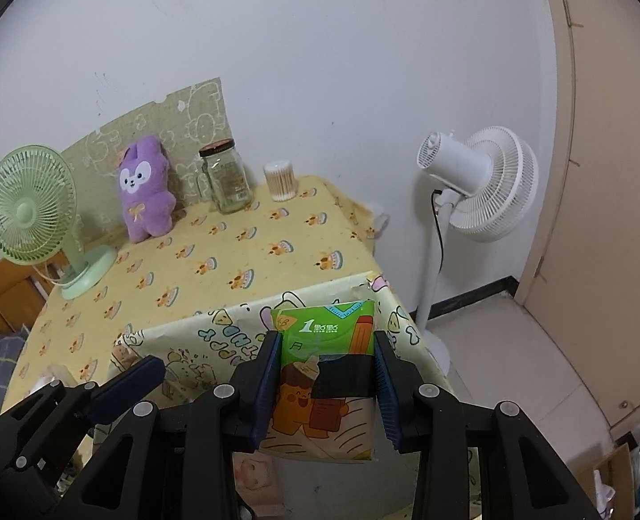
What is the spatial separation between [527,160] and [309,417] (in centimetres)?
60.6

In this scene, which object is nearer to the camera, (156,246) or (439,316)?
(156,246)

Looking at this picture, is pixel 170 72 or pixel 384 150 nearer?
pixel 170 72

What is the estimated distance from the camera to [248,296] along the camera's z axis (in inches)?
12.74

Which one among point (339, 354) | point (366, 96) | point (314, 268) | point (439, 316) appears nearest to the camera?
point (339, 354)

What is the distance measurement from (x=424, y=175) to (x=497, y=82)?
396 mm

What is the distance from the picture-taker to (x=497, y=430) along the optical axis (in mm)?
54

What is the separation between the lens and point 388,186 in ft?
2.31

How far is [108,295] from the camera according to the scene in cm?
37.8

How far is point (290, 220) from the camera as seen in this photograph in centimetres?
46.1

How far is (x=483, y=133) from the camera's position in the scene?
1.756ft

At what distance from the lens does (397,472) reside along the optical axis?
0.438 feet

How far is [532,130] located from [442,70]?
0.43 m

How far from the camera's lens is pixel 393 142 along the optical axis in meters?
0.63

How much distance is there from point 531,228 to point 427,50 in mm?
823

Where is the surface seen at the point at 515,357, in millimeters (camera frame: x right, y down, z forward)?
(811, 397, 874)

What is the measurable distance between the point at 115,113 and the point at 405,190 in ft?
2.54

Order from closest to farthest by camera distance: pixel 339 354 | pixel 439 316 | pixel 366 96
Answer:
pixel 339 354 < pixel 366 96 < pixel 439 316

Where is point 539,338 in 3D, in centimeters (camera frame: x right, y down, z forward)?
(97.8, 34.1, 90.2)

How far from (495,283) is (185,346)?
130.1cm

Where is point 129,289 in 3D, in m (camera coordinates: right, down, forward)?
(-0.319, 0.047, 0.379)

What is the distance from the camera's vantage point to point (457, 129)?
63.3 centimetres

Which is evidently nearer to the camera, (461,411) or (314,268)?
(461,411)
